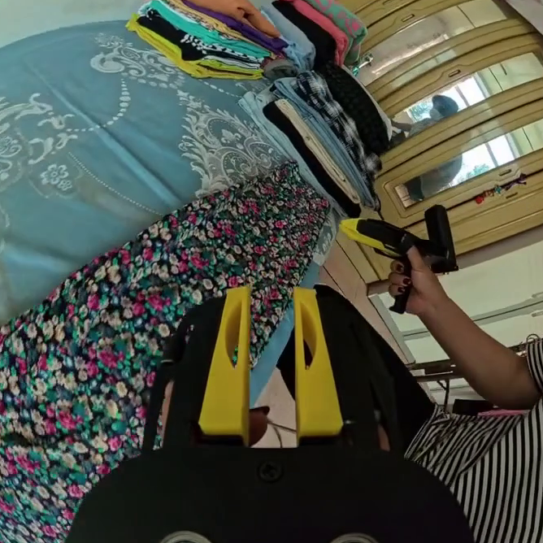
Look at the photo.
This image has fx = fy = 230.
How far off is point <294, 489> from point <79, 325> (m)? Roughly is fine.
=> 0.22 m
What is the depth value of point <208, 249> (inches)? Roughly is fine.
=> 11 in
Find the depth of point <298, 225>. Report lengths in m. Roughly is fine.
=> 0.42 m
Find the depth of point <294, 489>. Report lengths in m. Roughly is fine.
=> 0.04 m
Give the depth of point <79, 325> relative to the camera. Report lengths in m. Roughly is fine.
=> 0.16 m
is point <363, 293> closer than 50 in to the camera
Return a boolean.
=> false
